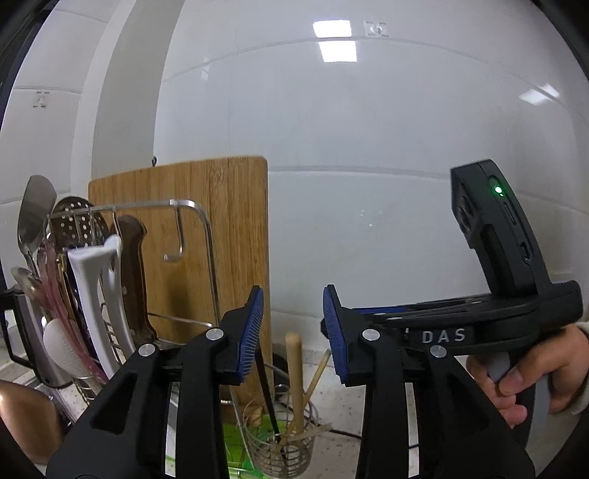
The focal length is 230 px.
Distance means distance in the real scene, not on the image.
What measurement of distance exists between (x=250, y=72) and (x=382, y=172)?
0.354 meters

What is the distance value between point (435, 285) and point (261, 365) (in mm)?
382

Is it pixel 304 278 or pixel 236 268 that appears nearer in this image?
pixel 236 268

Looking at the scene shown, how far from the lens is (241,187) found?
19.9 centimetres

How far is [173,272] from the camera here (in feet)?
0.713

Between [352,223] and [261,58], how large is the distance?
41.0cm

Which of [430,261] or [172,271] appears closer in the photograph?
[172,271]

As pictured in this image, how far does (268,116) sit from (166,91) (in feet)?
1.129

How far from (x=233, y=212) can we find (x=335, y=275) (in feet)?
0.950

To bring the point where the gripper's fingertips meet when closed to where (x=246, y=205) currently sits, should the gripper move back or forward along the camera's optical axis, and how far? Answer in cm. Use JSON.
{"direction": "forward", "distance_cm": 7.2}

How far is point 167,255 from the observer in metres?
0.214

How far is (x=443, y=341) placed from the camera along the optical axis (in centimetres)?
8.1

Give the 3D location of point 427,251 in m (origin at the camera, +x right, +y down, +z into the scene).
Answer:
(0.260, 0.021, 0.378)

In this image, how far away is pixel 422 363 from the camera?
0.212 ft

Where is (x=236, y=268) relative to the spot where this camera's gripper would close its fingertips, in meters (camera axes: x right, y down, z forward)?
(-0.052, -0.008, 0.084)

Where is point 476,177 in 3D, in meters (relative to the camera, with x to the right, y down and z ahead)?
(0.105, -0.036, 0.093)

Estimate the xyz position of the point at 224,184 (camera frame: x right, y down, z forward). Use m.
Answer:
(-0.061, -0.051, 0.199)

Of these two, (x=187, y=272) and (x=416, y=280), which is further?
(x=416, y=280)

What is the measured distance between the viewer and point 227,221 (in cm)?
20.6

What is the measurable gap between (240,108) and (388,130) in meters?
0.306

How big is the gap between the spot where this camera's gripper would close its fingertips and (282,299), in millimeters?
365

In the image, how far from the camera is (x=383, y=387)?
0.174ft

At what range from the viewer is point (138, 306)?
0.152 m

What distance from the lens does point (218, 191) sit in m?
0.200

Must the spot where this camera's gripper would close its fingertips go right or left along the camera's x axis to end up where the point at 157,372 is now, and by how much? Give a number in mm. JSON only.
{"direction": "left", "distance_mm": 46}
